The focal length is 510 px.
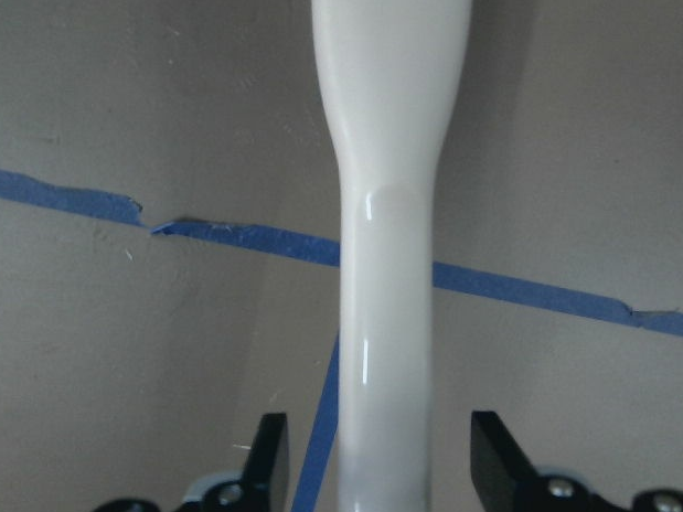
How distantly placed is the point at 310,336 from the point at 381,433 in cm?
8.0

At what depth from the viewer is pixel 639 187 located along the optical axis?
0.19m

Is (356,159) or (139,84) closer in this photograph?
(356,159)

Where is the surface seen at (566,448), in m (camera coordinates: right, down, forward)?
(0.099, 0.085, 0.223)

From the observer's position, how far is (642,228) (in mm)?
193

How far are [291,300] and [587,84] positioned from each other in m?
0.13

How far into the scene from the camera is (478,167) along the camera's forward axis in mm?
183

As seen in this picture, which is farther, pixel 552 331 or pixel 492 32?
pixel 552 331

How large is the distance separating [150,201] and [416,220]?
0.10 m

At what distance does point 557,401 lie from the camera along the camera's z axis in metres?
0.22

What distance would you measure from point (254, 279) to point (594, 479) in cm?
17.8

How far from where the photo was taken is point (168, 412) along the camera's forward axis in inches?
8.14

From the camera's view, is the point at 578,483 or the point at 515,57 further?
the point at 515,57

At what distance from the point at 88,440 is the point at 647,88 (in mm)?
251

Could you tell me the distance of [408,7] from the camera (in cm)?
11.6

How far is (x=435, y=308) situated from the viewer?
0.654ft

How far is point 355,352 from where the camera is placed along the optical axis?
0.12m

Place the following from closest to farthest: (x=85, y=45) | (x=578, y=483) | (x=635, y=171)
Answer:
(x=578, y=483) < (x=85, y=45) < (x=635, y=171)

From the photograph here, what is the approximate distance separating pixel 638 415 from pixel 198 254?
7.76 inches

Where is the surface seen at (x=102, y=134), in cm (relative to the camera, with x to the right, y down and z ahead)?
(-8.1, -4.1, 17.2)

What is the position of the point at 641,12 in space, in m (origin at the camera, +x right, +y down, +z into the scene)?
(0.101, -0.082, 0.169)

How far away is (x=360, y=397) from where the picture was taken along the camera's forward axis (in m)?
0.12

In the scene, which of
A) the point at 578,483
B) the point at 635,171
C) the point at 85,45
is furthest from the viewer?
the point at 635,171
